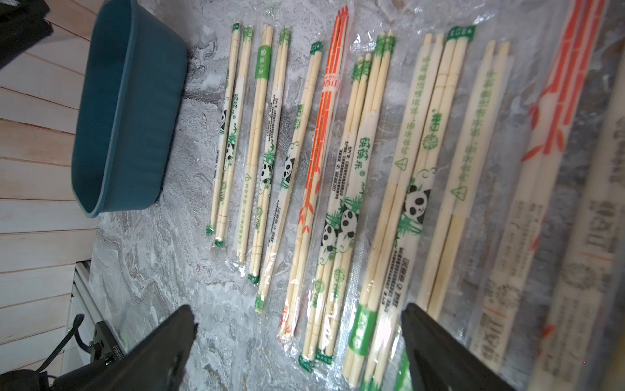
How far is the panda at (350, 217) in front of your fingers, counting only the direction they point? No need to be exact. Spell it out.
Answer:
Fifty-eight millimetres
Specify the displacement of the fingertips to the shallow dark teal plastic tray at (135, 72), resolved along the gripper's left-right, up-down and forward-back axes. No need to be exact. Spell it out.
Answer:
Left by one hundred seventy-eight millimetres; up by ninety-one millimetres; forward by one hundred ninety-seven millimetres
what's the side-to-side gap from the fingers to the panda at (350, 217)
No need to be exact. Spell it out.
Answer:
Right by thirty millimetres
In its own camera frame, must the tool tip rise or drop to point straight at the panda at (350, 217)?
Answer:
Up
